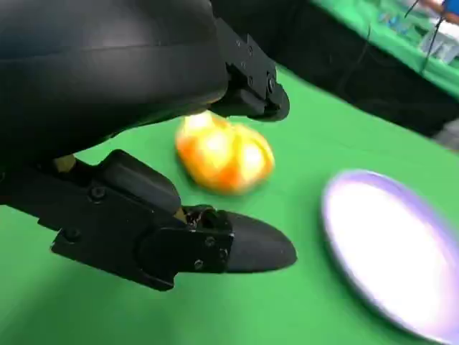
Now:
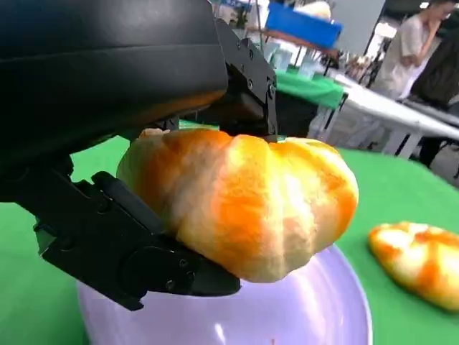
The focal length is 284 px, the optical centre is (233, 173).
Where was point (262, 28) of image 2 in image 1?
[441, 8]
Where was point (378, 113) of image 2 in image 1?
out of view
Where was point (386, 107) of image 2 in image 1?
out of view
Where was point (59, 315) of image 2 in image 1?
[309, 242]
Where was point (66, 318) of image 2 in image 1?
[313, 244]
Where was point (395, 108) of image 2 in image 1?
out of view
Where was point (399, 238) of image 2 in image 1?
out of view
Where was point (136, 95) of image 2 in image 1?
on the gripper
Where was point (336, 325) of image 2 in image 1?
out of view
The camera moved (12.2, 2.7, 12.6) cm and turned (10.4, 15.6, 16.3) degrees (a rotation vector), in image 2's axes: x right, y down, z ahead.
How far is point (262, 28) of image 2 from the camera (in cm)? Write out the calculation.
Match in image 1: (441, 8)
Lens distortion: small
Without the rotation = (441, 8) rotated by (-10.4, -15.6, -16.3) degrees = (293, 54)
Shift in x = 293 − 262 = 31 px
Pixels from centre = 293 − 233 = 60 px
Depth = (focal length × move right − pixels from centre × move ahead) / shift = (284 × 12.2 − 60 × 12.6) / 31 = (3464.8 − 756) / 31 = 2708.8 / 31 = 87.4 cm
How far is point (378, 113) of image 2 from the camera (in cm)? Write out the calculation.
Match in image 1: out of view, so can't triangulate
Depth ≈ 95.0 cm
